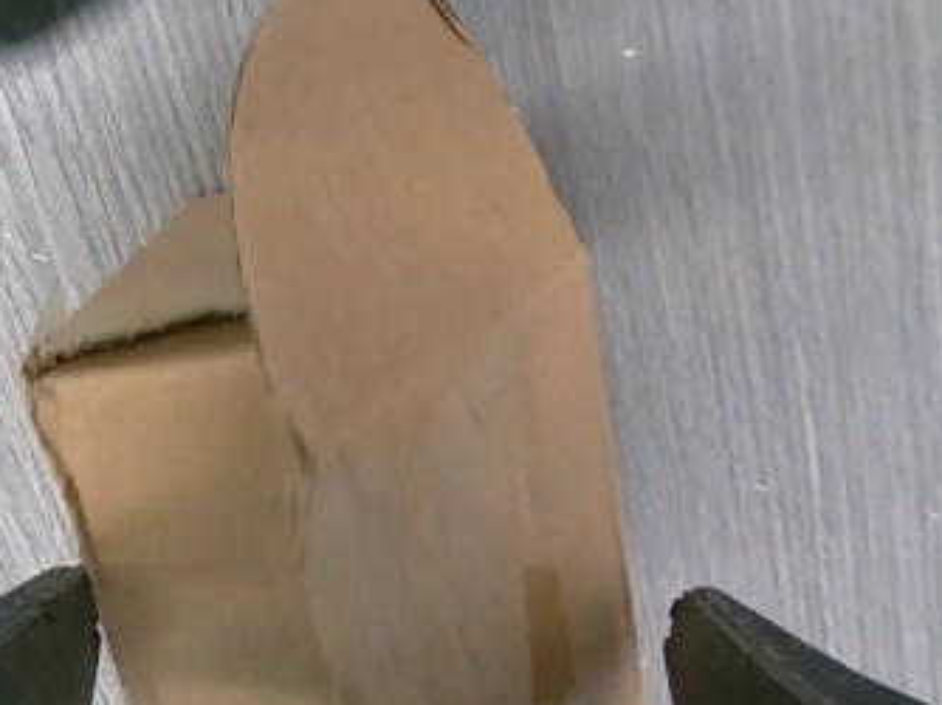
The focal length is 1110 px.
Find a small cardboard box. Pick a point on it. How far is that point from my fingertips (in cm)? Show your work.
Where the fingertips would meet: pixel (378, 600), depth ≈ 14.9 cm
Small cardboard box: pixel (322, 424), depth ≈ 9.4 cm
Ahead = object depth - fingertip depth = 9.4 - 14.9 = -5.5 cm
Right of the fingertips ≈ -0.4 cm
Down from the fingertips ≈ -2.2 cm
Total distance = √(ahead² + right² + down²) = √((-5.5)² + (-0.4)² + (-2.2)²) = 5.9 cm
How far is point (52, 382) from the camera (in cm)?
13.2
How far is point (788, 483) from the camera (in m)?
0.268
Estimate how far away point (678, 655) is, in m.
0.144
